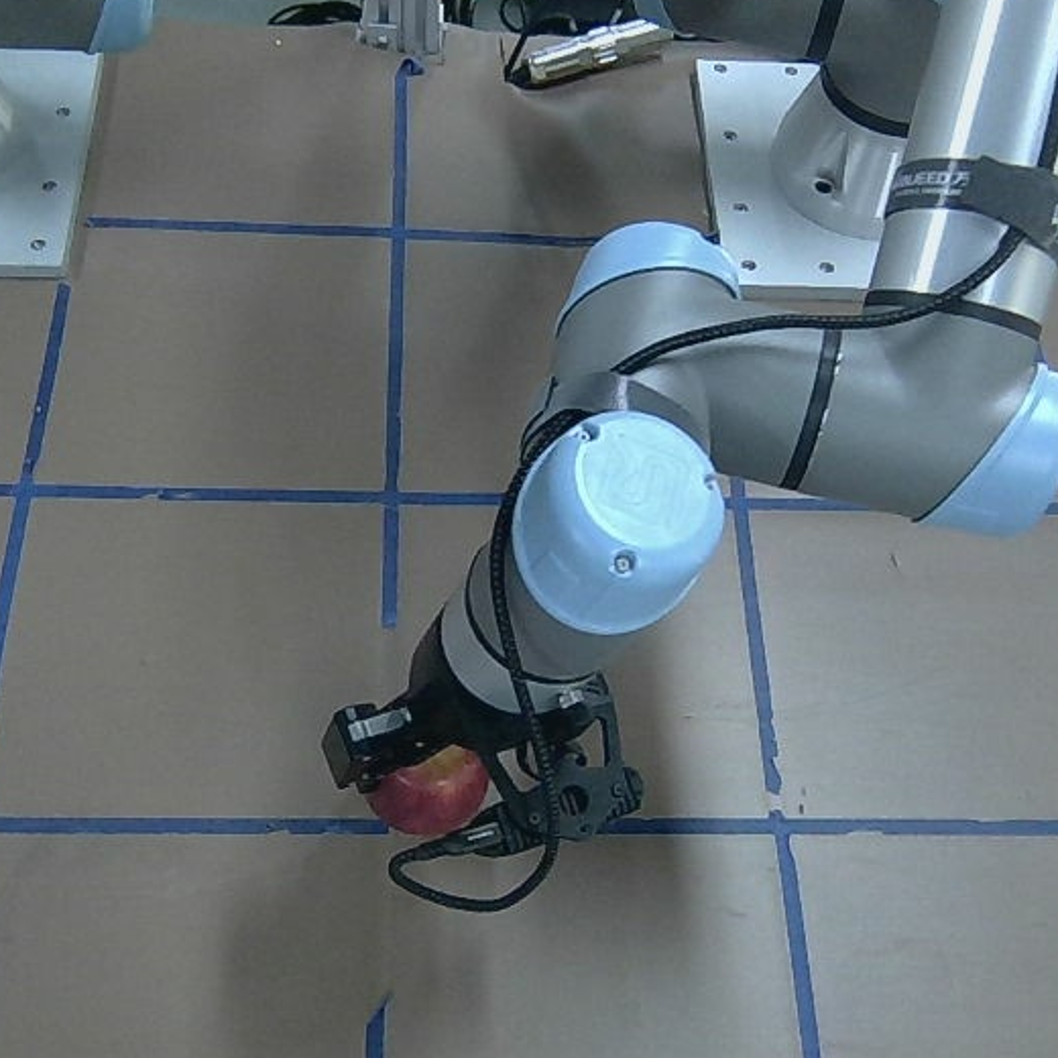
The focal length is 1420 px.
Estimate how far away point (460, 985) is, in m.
0.81
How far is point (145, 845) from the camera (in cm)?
83.8
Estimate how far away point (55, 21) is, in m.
0.94
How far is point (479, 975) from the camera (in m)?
0.81
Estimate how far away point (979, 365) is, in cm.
58.2
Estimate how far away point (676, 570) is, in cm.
52.4
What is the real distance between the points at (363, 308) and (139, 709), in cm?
35.0
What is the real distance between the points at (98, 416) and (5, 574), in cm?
13.6
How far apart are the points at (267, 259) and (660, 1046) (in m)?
0.64
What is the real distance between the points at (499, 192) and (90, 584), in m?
0.46
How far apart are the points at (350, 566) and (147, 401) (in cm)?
19.9
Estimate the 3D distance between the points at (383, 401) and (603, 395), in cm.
45.9
